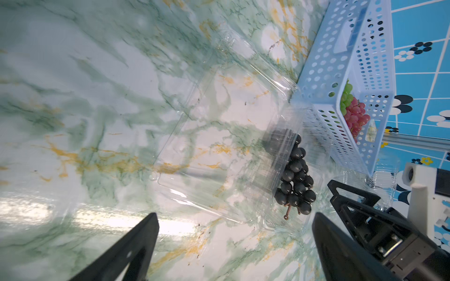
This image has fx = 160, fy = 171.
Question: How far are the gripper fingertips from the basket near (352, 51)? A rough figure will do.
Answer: 10 in.

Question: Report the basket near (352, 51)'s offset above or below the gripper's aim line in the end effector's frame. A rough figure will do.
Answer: 3 in up.

